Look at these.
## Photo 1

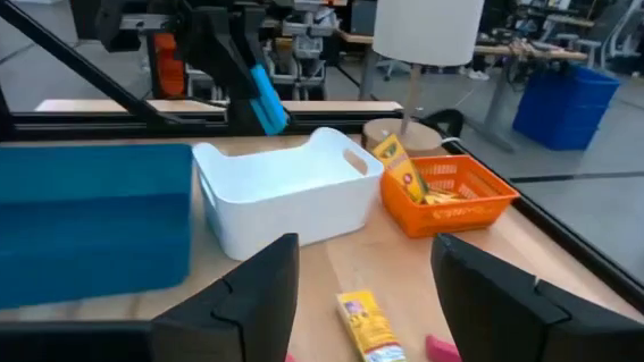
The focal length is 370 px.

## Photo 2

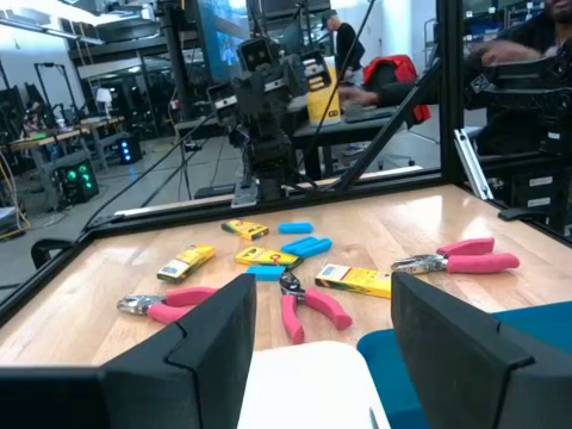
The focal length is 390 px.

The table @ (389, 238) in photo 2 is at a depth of 0.57 m.
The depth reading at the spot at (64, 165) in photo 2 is 4.45 m.
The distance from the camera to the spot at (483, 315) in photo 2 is 0.08 m.
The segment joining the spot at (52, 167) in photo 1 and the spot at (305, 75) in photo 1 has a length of 1.96 m.
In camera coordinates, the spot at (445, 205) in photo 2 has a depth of 0.66 m.
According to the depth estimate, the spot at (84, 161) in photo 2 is 4.60 m from the camera.
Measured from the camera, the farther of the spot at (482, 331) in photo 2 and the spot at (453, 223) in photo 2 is the spot at (453, 223) in photo 2.
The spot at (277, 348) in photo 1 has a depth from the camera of 0.08 m.
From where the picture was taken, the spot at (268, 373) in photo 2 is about 0.25 m away.
